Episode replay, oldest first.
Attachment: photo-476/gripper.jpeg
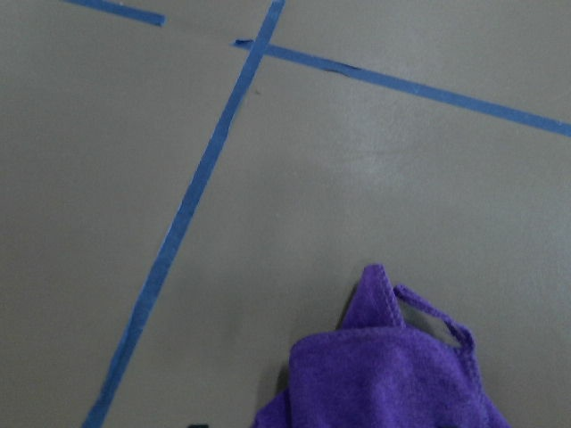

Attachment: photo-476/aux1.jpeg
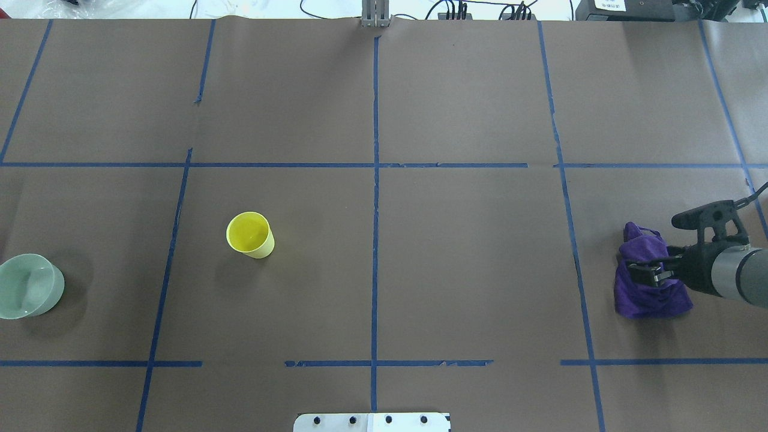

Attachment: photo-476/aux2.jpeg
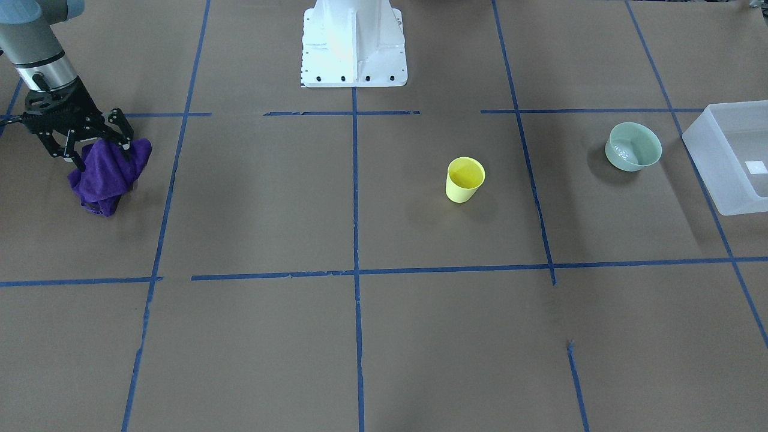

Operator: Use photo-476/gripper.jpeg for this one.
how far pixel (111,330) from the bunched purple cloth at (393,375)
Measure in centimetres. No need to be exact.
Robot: ~14 cm
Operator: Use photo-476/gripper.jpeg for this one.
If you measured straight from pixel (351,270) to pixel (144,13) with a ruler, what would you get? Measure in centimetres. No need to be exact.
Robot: ~23 cm
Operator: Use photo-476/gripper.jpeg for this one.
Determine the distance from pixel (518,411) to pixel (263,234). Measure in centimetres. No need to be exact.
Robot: ~16 cm
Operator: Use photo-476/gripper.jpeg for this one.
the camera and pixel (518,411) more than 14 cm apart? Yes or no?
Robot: yes
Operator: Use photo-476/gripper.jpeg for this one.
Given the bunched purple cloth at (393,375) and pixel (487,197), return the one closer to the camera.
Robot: the bunched purple cloth at (393,375)
